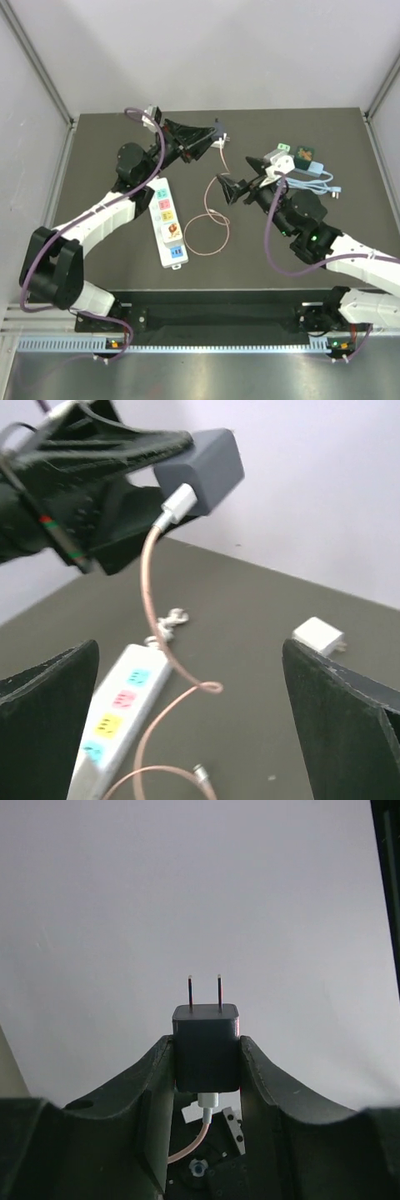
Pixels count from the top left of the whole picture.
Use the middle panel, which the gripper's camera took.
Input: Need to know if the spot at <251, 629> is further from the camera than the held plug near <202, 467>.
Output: yes
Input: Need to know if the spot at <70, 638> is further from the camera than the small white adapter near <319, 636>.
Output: yes
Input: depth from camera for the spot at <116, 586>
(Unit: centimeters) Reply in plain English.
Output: The spot at <116, 586> sits 74.0 cm from the camera.
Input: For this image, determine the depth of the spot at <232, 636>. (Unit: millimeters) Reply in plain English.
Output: The spot at <232, 636> sits 589 mm from the camera.
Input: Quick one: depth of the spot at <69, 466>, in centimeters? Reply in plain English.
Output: The estimated depth of the spot at <69, 466> from the camera is 15.6 cm.
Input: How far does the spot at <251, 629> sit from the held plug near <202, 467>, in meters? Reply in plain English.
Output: The straight-line distance between the held plug near <202, 467> and the spot at <251, 629> is 0.477 m.
